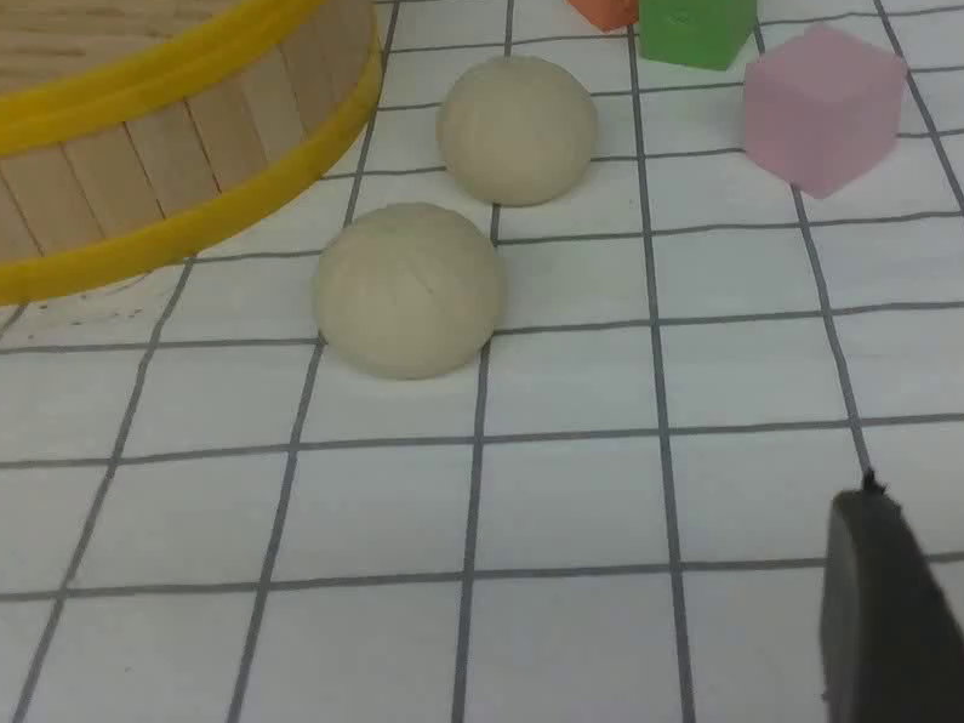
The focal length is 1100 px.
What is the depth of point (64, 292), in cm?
34.2
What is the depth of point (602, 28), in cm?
41.6
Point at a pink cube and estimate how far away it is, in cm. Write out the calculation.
Position in the image: (825, 107)
Endpoints: (744, 79), (897, 143)
Size in the image = √((897 - 744)² + (143 - 79)²) = 166 px
Real size ≈ 5.2 cm
Depth = focal length × real size / size in the image = 1100 × 5.2 / 166 = 34.5 cm
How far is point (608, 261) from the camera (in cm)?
31.4
